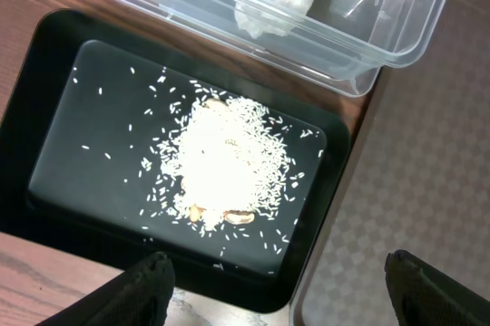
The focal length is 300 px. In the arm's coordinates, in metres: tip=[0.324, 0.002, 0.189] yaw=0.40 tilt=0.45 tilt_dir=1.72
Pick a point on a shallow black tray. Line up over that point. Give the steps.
Shallow black tray: pixel (39, 155)
Spot straight below the gripper: (251, 194)
Offset right in the image: about -0.195 m
Offset up in the image: about 0.036 m
Image right, in the arm's axes = (cos(yaw), sin(yaw)) = (cos(0.40), sin(0.40)) = (0.921, 0.389)
Image up, in the arm's axes = (-sin(yaw), cos(yaw)) = (-0.389, 0.921)
Move = offset right * image right + offset up * image up = -0.195 * (0.921, 0.389) + 0.036 * (-0.389, 0.921) = (-0.194, -0.043) m
Target = tip + move = (0.324, 0.002) + (-0.194, -0.043) = (0.130, -0.041) m
Length of the move = sqrt((-0.194)^2 + (-0.043)^2) = 0.199 m
Lined up already (within 0.02 m)? 0.199 >= 0.02, so no
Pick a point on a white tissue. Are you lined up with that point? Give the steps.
White tissue: pixel (270, 14)
Spot straight below the gripper: (251, 194)
Offset right in the image: about 0.008 m
Offset up in the image: about 0.130 m
Image right, in the arm's axes = (cos(yaw), sin(yaw)) = (cos(0.40), sin(0.40)) = (0.921, 0.389)
Image up, in the arm's axes = (-sin(yaw), cos(yaw)) = (-0.389, 0.921)
Move = offset right * image right + offset up * image up = 0.008 * (0.921, 0.389) + 0.130 * (-0.389, 0.921) = (-0.043, 0.123) m
Target = tip + move = (0.324, 0.002) + (-0.043, 0.123) = (0.281, 0.125) m
Length of the move = sqrt((-0.043)^2 + 0.123^2) = 0.130 m
Lined up (within 0.02 m)? 0.130 >= 0.02, so no
